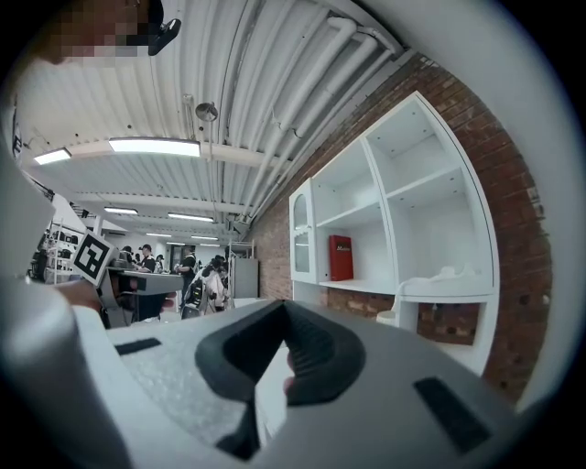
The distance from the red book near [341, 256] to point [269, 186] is 1.622 m.
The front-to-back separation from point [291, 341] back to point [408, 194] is 0.281 m.
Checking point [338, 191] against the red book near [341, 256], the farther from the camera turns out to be point [338, 191].
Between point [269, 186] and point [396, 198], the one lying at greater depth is point [269, 186].
